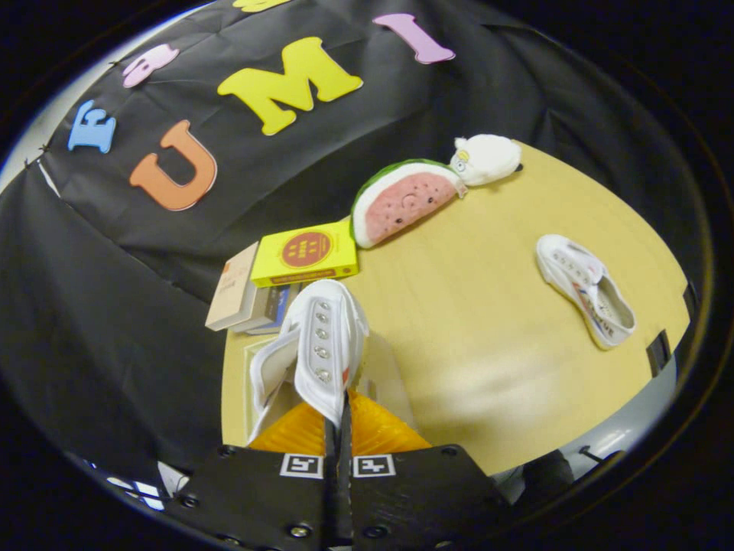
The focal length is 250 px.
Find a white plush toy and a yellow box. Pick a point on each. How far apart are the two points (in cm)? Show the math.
White plush toy: pixel (483, 163), depth: about 43.9 cm
Yellow box: pixel (306, 253), depth: about 58.6 cm
Difference across the image: about 47.3 cm
Depth difference = 58.6 - 43.9 = 14.7 cm
Straight-line distance = sqrt(difference across the image^2 + depth difference^2) = sqrt(47.3^2 + 14.7^2) = 49.5 cm
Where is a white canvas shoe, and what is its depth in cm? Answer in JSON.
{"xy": [320, 341], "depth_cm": 14.1}
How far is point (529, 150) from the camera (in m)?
0.526
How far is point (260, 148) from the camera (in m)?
0.609
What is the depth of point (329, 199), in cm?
77.0
